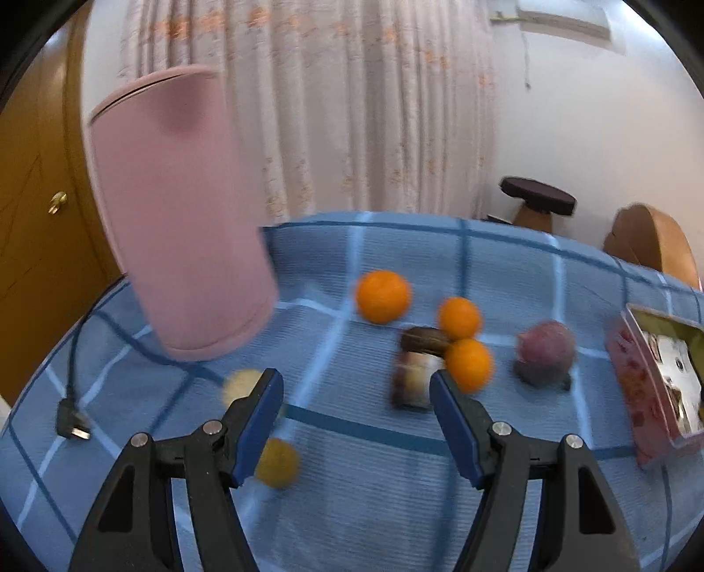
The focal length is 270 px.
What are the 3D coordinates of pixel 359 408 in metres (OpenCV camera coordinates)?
(0.003, 0.069, 0.168)

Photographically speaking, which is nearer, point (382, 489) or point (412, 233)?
point (382, 489)

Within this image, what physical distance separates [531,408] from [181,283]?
0.269 meters

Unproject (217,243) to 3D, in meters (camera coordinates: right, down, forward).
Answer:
(-0.100, -0.043, 0.176)

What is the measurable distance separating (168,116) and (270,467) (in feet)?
0.701

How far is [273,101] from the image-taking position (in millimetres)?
673

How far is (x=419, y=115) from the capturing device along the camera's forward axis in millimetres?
1142

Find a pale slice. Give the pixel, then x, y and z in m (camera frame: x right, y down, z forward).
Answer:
(240, 383), at (-0.070, 0.050, 0.152)

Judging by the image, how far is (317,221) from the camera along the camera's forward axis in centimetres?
28.4

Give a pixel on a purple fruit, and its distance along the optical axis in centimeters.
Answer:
(544,359), 14.6 centimeters

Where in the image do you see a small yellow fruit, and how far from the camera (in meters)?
[277,463], 0.119 meters

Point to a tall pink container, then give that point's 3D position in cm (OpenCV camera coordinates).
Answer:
[181,220], at (-11.6, -5.5, 14.9)

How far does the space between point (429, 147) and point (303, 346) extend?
1535 mm

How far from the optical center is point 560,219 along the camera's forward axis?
182.5cm

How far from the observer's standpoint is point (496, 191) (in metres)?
2.115

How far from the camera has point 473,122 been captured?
1530 millimetres

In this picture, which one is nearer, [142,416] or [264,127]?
[142,416]

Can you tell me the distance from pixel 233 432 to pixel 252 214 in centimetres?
19.3

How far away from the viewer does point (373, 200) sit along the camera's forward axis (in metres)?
1.283

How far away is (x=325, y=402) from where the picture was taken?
0.173 m

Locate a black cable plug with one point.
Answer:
[73, 425]

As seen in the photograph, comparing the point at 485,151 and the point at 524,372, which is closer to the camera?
the point at 524,372
